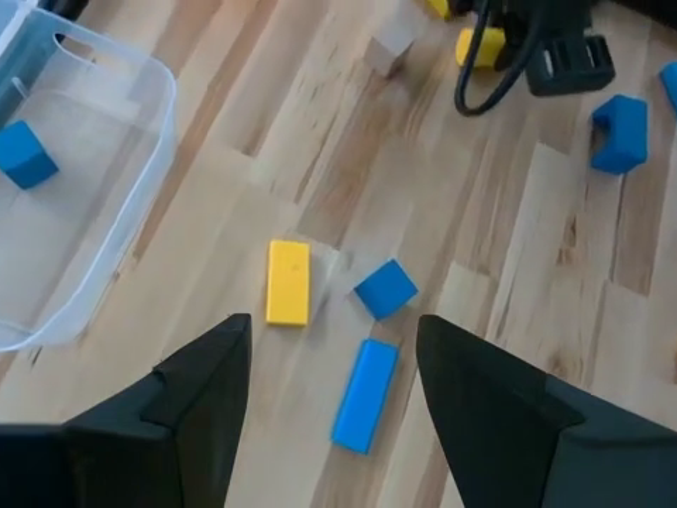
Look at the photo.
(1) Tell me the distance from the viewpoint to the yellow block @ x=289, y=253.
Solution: That's 33.7 centimetres.
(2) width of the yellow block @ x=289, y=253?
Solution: My estimate is 3.0 centimetres.
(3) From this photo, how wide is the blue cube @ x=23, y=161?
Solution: Around 3.0 centimetres across.
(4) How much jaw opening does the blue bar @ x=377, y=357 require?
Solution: The blue bar @ x=377, y=357: about 2.9 centimetres.
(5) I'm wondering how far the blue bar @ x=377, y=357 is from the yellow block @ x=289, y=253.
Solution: 9.8 centimetres or so.
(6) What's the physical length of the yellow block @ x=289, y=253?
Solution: I make the yellow block @ x=289, y=253 about 6.0 centimetres.
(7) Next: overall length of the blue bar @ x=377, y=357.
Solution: That's around 7.5 centimetres.
